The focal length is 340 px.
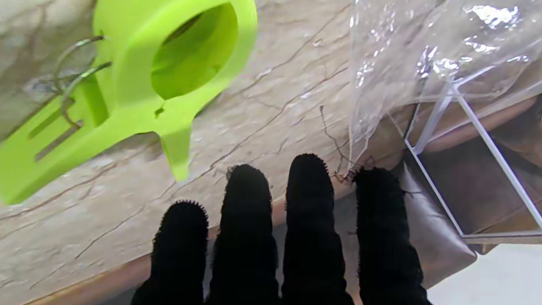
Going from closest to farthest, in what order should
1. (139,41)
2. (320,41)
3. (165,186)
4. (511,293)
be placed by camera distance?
(139,41)
(320,41)
(165,186)
(511,293)

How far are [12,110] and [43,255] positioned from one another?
0.730 feet

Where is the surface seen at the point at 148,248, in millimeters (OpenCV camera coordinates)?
(-164, 130, 469)

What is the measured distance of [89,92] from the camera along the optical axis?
0.146 meters

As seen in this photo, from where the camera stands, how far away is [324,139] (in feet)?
1.252

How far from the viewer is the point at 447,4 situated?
23.2cm

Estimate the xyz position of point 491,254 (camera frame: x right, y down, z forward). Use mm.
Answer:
(394, 182, 572)

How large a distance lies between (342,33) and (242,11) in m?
0.110

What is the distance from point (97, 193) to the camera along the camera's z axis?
0.266 m

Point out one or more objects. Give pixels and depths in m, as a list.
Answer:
- clip [136,68]: 0.126 m

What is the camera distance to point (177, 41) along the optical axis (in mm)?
151

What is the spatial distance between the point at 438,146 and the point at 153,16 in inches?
23.76

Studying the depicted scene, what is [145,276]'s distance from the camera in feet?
1.599

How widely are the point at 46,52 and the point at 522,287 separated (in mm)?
709

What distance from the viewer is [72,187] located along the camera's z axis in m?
0.243

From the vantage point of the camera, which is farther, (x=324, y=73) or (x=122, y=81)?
(x=324, y=73)

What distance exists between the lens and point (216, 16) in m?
0.135

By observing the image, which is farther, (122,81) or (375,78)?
(375,78)
